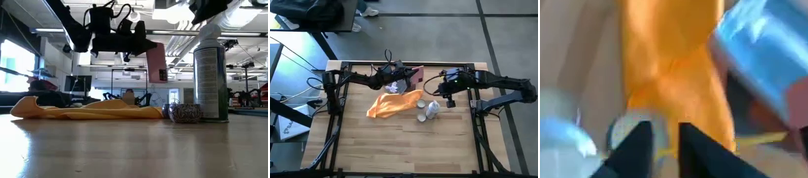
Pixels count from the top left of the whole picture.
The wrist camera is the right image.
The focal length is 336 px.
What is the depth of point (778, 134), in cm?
38.4
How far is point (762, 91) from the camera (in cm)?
38.9
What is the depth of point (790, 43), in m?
0.426
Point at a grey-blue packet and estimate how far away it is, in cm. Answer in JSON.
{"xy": [775, 40], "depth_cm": 42.0}
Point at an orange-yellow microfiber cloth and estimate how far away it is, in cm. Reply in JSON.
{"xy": [667, 9], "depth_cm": 40.4}
